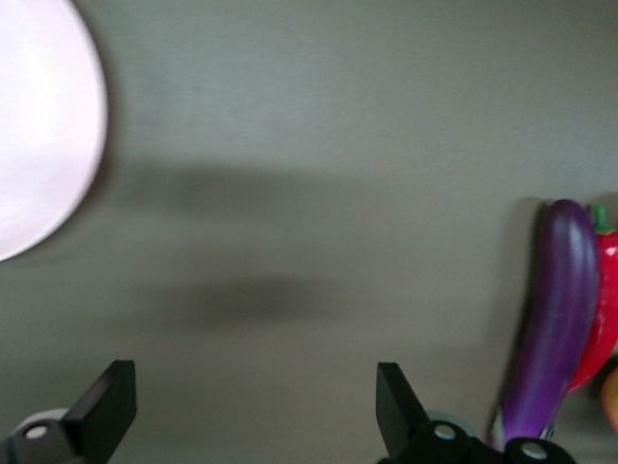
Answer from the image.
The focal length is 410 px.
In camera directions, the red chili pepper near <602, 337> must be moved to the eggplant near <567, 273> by 4.5 centimetres to the left, 5.4 centimetres up and 2.6 centimetres back.
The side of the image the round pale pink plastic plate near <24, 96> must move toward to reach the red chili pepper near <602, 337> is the right.
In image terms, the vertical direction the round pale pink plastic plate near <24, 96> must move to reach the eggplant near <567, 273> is down.
